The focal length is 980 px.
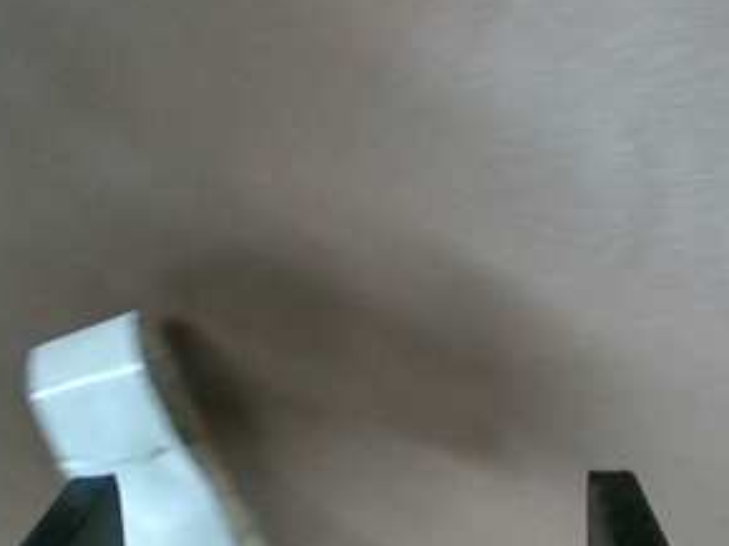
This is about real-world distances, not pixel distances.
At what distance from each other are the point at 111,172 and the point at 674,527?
120mm

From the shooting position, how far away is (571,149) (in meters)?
0.17

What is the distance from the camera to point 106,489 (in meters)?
0.15

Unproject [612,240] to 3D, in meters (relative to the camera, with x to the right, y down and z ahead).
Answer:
(0.044, -0.006, 0.170)

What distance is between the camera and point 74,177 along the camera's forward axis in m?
0.17

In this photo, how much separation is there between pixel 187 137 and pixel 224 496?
0.06 m

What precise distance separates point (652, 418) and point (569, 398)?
0.052ft

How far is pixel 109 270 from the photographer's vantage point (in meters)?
0.17

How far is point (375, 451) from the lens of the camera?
0.18 m

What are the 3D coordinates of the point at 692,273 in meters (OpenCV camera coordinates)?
(0.058, 0.000, 0.171)

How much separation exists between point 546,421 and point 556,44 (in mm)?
68

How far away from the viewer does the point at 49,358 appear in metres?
0.16

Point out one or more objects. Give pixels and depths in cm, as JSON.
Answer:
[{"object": "white paper scrap", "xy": [157, 507], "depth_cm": 16.6}]

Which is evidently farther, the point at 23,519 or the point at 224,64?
the point at 23,519

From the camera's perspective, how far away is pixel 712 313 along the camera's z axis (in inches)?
6.81

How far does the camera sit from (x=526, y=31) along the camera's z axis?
162mm
